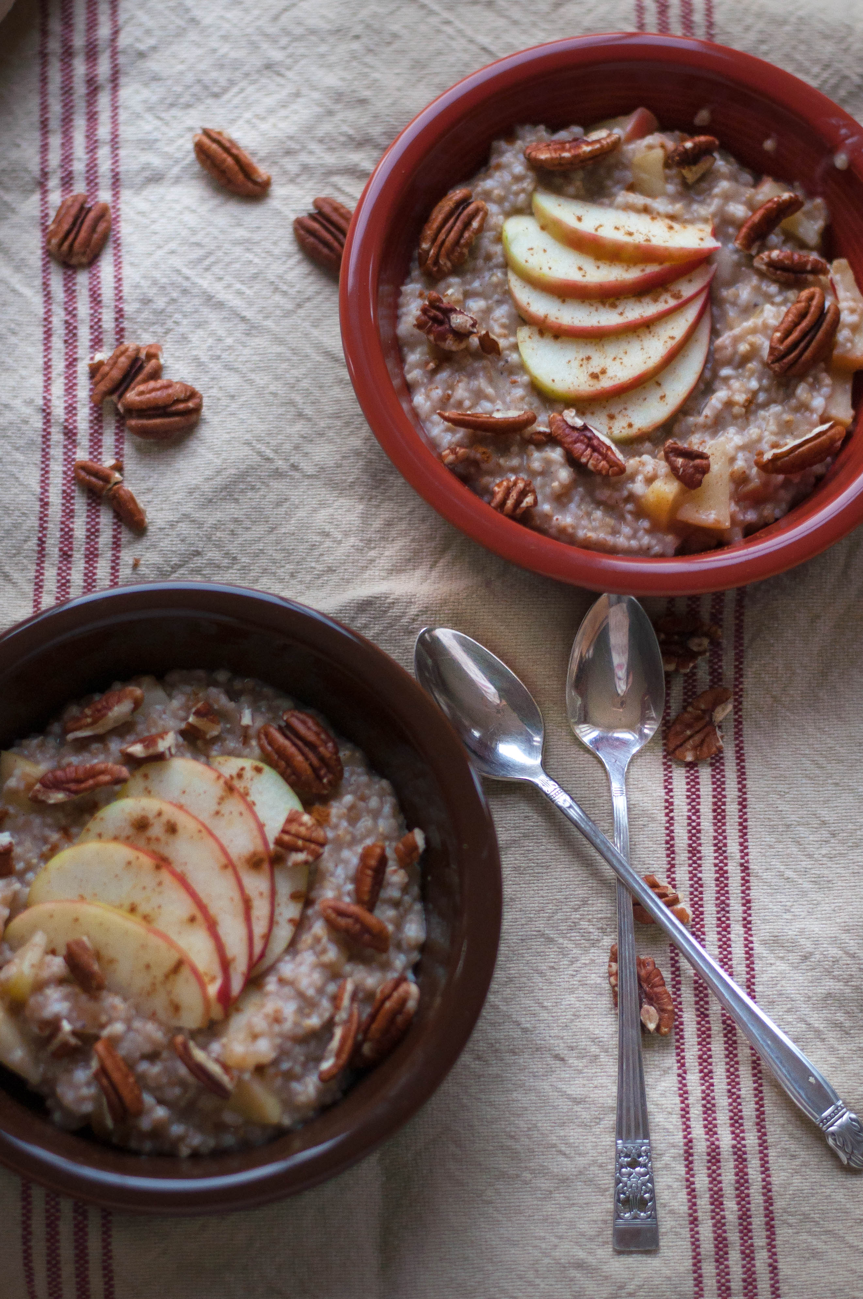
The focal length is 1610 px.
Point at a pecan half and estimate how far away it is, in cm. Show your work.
Position in the image: (341, 1032)
Edges: (329, 1081), (352, 980)
Size in the image = sqrt((352 - 329)^2 + (1081 - 980)^2) = 104 px
Physical size: about 2.3 cm
Depth = focal length * physical size / size in the image = 1610 * 2.3 / 104 = 35.6 cm
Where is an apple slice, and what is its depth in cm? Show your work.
Position in the image: (273, 820)
Edges: (258, 763), (278, 958)
Size in the image = sqrt((278 - 258)^2 + (958 - 763)^2) = 196 px
Physical size: about 4.6 cm
Depth = focal length * physical size / size in the image = 1610 * 4.6 / 196 = 37.8 cm
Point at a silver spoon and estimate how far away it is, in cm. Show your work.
Position in the image: (614, 741)
Edges: (614, 595), (634, 1250)
Size in the image = sqrt((634 - 614)^2 + (1250 - 595)^2) = 655 px
Physical size: about 17.1 cm
Depth = focal length * physical size / size in the image = 1610 * 17.1 / 655 = 42.0 cm
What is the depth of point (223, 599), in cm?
37.2
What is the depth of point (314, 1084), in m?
0.362
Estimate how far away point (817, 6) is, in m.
0.446
